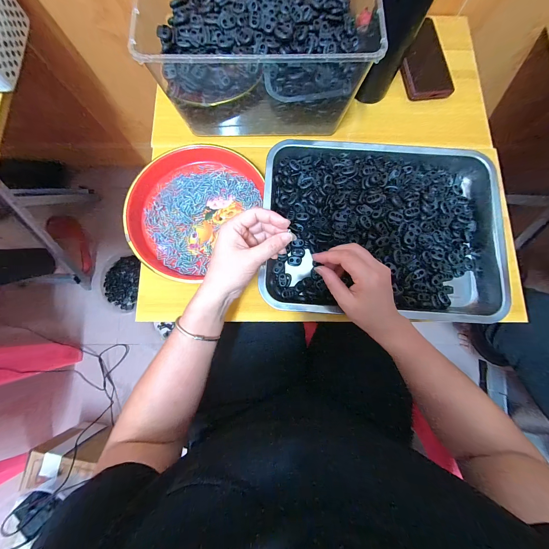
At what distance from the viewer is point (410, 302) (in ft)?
1.15

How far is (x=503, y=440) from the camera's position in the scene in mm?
267

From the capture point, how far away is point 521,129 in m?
0.74

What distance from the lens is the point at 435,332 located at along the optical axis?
36.14 inches

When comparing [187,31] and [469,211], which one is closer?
[187,31]

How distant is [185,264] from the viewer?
1.207 feet

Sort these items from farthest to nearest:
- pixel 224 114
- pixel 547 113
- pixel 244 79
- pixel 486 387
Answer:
pixel 486 387 > pixel 547 113 > pixel 224 114 > pixel 244 79

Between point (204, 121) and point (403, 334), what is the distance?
442 mm

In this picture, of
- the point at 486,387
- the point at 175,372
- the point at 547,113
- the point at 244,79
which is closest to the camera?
the point at 175,372

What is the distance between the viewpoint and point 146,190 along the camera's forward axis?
0.39m

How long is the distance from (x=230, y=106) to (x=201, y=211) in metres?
0.17

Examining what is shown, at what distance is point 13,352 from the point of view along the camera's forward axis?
708 millimetres

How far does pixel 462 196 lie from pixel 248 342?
0.44m

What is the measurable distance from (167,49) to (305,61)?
0.20m

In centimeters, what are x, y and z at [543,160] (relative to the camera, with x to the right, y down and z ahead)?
(75.7, -32.2, 66.8)

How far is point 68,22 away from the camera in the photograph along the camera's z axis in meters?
0.56

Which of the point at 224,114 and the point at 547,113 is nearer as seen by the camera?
the point at 224,114

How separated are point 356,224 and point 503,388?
921 mm

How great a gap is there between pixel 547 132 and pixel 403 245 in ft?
2.49

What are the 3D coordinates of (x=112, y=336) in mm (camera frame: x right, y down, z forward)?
(-580, 224, 849)

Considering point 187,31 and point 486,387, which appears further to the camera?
point 486,387

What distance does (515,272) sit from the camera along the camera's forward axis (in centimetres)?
39.1

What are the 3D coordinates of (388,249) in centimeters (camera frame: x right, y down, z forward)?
(16.0, -3.5, 33.3)
